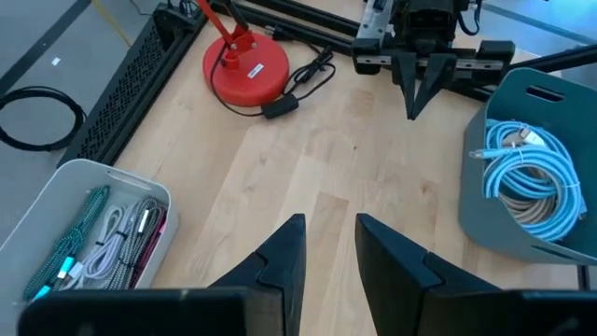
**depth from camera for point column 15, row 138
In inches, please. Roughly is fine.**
Its depth is about 54 inches.

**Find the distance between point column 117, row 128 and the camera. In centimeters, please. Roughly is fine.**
Depth: 44 centimeters.

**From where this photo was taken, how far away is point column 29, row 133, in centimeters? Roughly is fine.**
About 138 centimeters from the camera.

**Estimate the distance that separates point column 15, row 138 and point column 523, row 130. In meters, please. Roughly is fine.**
Looks like 1.88 meters.

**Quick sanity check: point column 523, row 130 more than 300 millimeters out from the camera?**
Yes.

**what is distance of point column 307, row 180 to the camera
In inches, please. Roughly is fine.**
It's 19 inches away.

